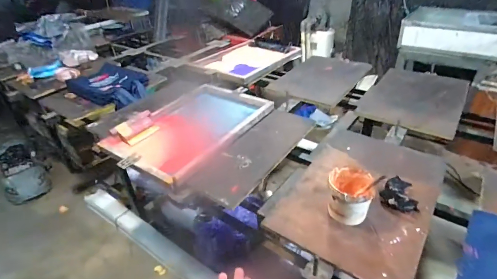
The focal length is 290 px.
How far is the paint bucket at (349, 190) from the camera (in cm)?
83.0
